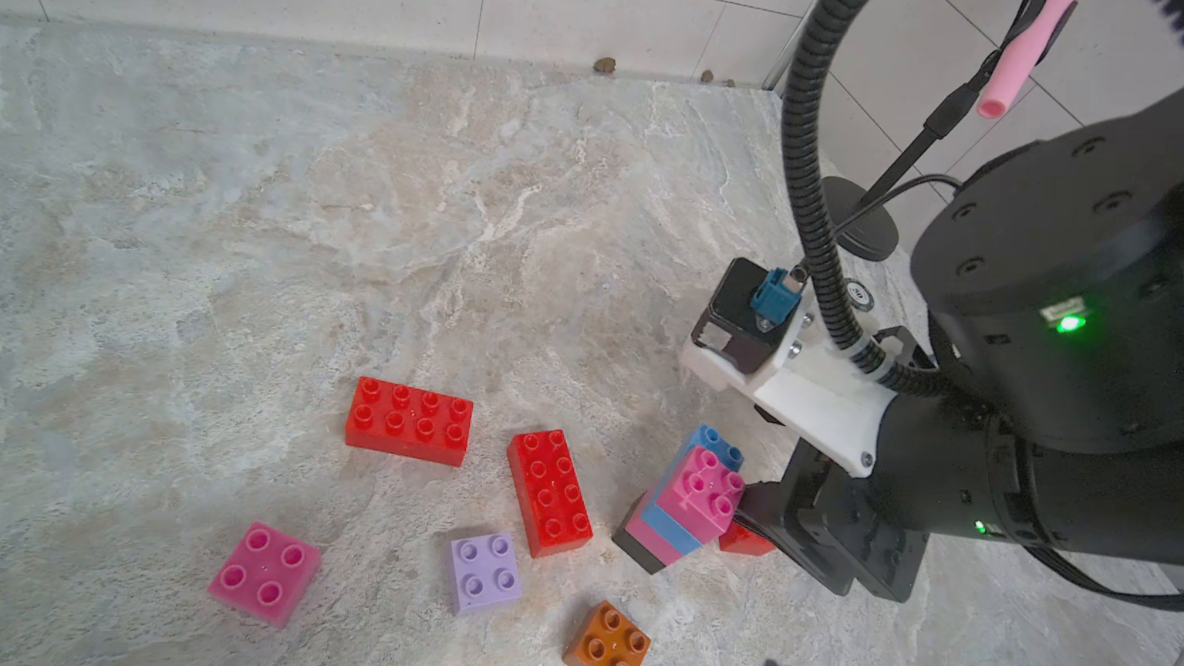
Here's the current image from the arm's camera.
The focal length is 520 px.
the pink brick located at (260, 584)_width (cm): 3.4
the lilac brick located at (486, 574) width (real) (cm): 2.9
